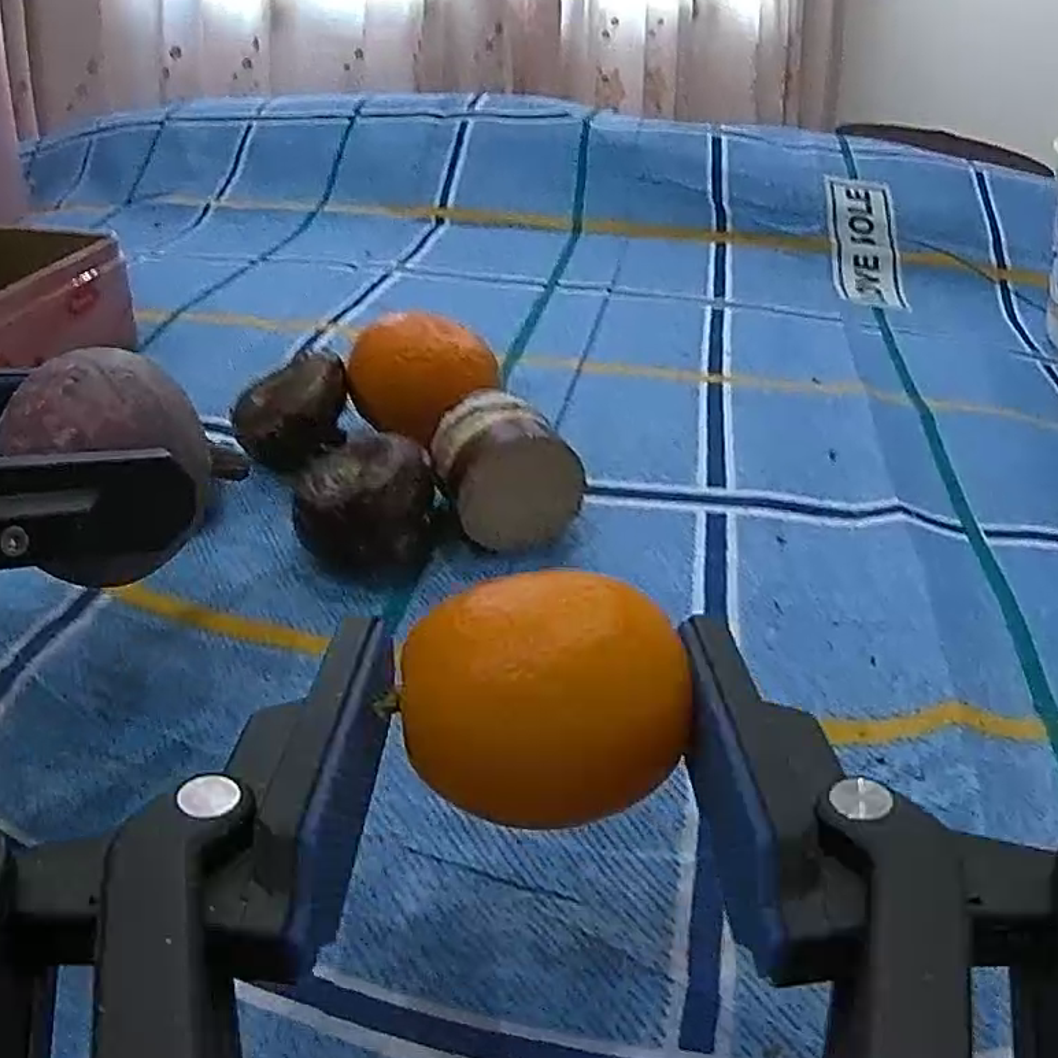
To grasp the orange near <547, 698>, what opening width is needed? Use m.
0.036
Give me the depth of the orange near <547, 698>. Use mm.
95
